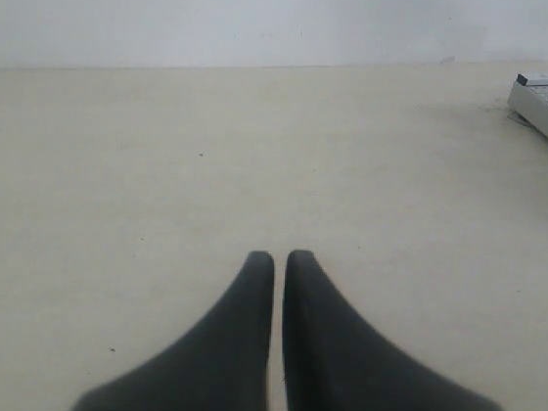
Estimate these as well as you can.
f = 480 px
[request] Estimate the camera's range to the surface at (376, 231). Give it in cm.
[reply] ~40.0 cm.
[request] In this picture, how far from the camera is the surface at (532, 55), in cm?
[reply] ~70.4 cm.
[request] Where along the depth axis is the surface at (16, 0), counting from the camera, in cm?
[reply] ~57.6 cm.
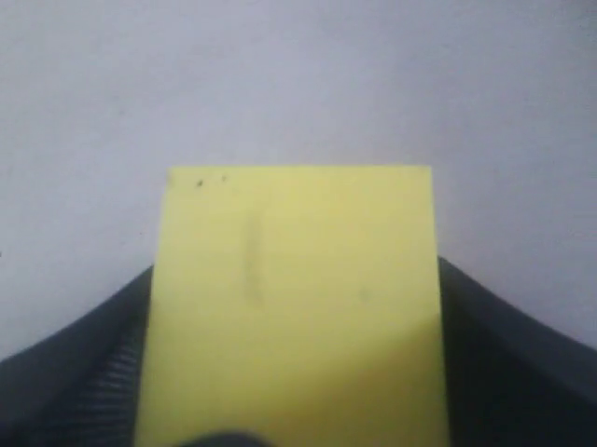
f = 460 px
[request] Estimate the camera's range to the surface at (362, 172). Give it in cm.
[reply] ~10.5 cm.
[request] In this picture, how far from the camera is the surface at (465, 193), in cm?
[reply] ~16.4 cm.
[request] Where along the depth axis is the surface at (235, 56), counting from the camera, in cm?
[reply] ~20.9 cm.
